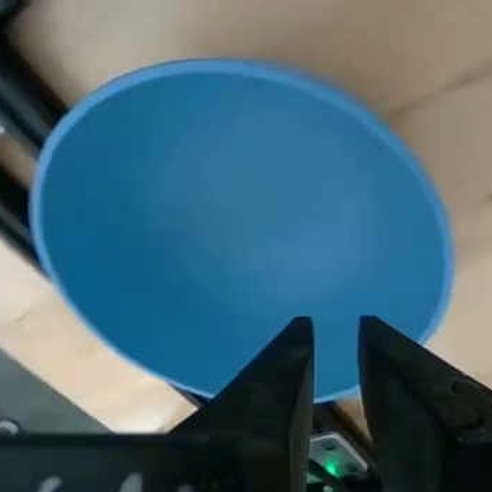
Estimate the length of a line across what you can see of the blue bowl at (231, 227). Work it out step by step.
True size ≈ 13.9 cm
Opposite edges: (32, 220), (452, 237)
Size in pixels = √((452 - 32)² + (237 - 220)²) = 420 px
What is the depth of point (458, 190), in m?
0.21
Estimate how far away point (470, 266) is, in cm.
23.6
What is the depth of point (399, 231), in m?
0.19
